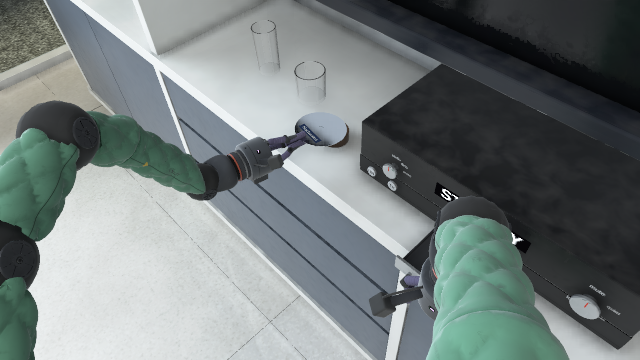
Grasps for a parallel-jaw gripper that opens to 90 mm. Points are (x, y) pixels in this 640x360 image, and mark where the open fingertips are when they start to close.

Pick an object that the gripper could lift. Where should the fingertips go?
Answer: [[249, 39], [280, 35]]

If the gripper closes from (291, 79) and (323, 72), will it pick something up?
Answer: No

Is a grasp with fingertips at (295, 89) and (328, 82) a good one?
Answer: Yes

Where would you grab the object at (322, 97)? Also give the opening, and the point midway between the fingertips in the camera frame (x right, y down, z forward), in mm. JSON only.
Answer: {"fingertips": [[295, 88], [328, 84]], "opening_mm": 86, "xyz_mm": [-21, -242, 1229]}

